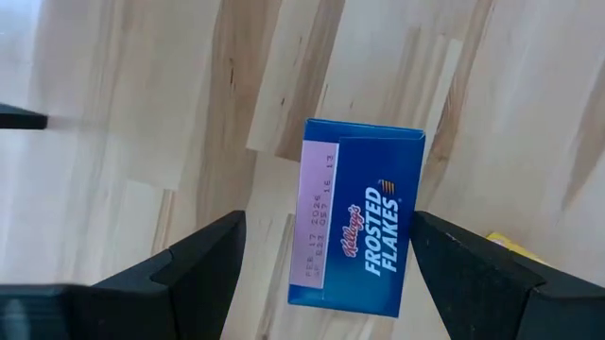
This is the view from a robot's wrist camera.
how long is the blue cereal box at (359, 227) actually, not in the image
6.6 cm
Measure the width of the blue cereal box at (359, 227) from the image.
3.9 cm
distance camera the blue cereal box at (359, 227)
10.6 cm
